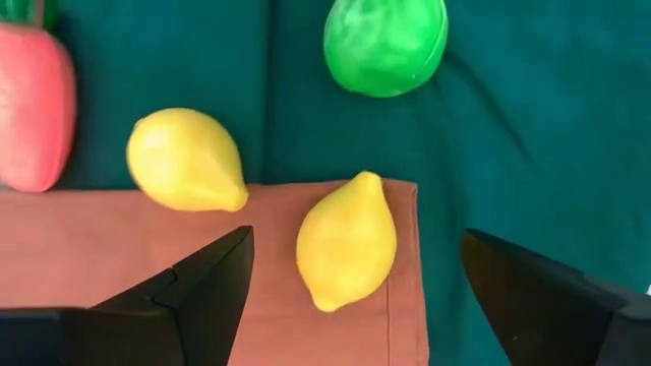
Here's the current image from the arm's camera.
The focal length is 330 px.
Camera-to-orange cloth at pixel column 267, row 295 range? (in inches) Digits only.
6.5
Tell me which of the round green toy fruit and the dark green cloth at pixel column 509, row 142 sits nearer to the lens.
round green toy fruit
Report the depth value at the orange toy carrot. (in inches) Digits only.
5.5
Give an estimate of the distance between the orange cloth at pixel column 267, row 295 and the yellow plastic lemon at pixel column 346, row 242. (in inches) Digits only.
2.3
Check whether the width of the yellow plastic lemon is under 0.8 inches.
No
